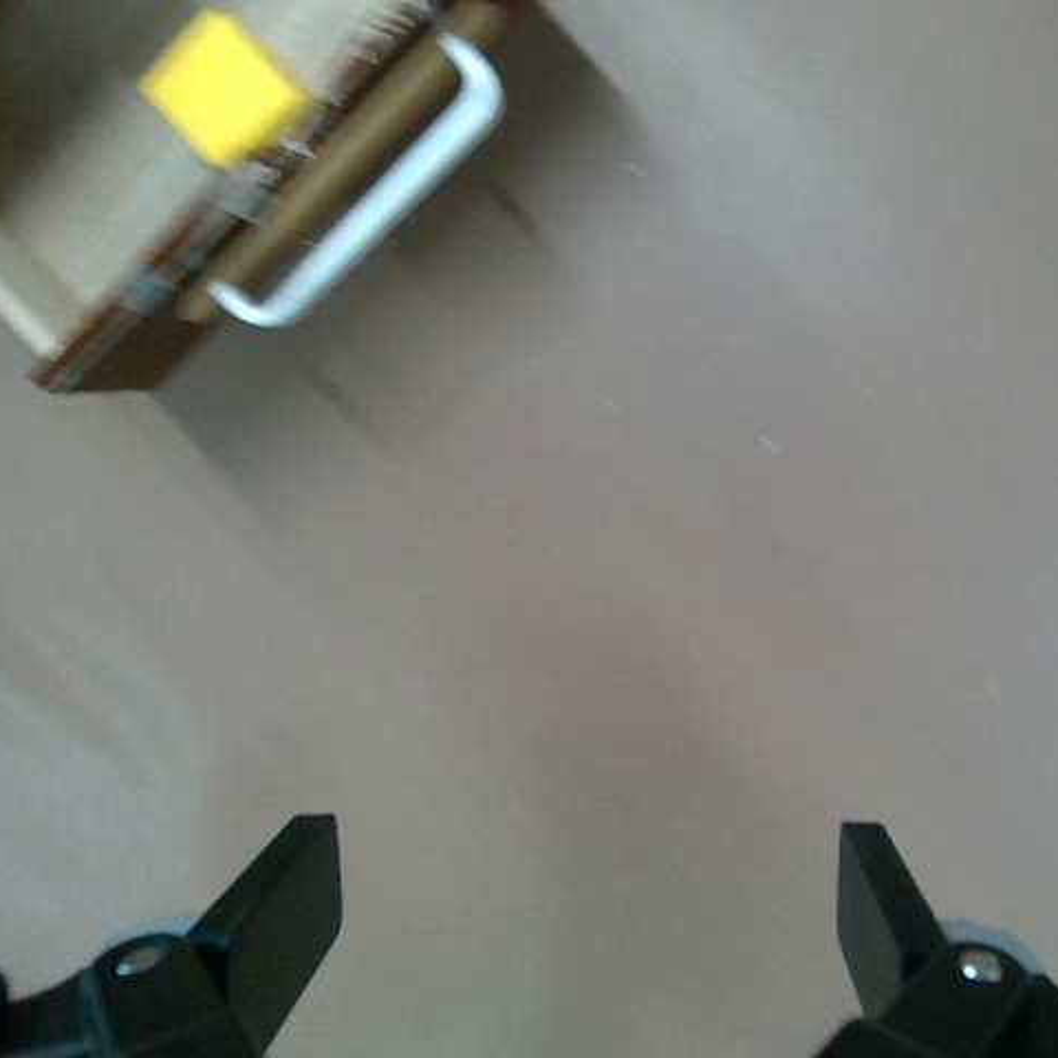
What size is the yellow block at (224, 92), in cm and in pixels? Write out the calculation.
True size ≈ 5.9 cm
Edges: (174, 42), (272, 141)
Size in the image = sqrt((272 - 174)^2 + (141 - 42)^2) = 139 px
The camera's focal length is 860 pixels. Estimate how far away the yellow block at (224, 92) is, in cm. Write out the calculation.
Depth = focal length * true size / size in the image = 860 * 5.9 / 139 = 36.5 cm
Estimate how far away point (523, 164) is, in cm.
53.3
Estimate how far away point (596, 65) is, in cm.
52.1
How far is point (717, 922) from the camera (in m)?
0.601
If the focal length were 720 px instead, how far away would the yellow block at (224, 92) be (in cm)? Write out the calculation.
Depth = focal length * true size / size in the image = 720 * 5.9 / 139 = 30.6 cm
